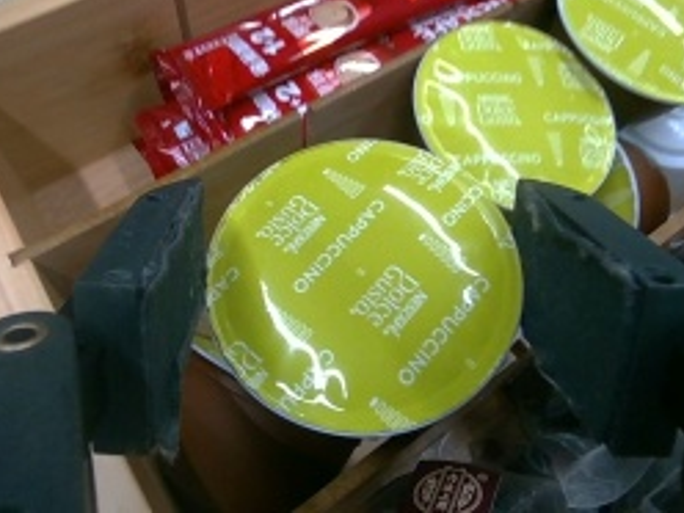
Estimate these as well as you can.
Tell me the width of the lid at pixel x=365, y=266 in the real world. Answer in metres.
0.046 m
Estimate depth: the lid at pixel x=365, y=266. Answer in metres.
0.089 m
